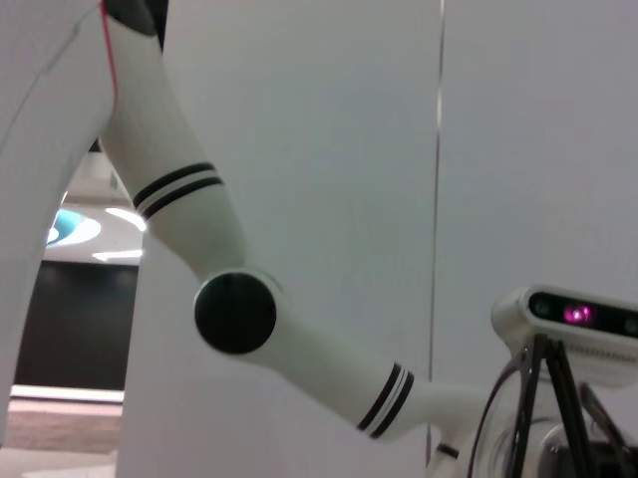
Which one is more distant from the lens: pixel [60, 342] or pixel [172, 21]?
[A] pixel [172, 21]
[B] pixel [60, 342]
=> [B]
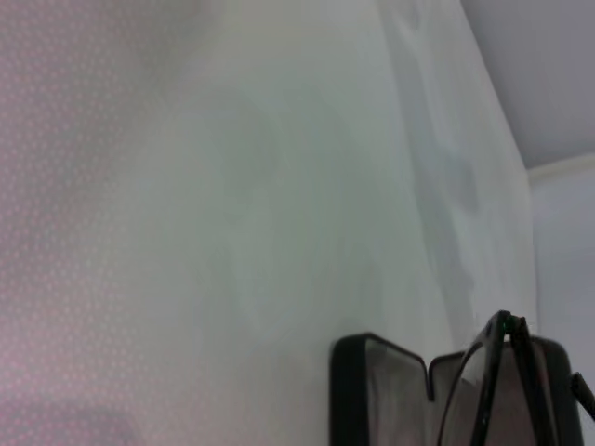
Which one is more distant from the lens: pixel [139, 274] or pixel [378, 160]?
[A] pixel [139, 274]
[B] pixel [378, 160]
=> [B]
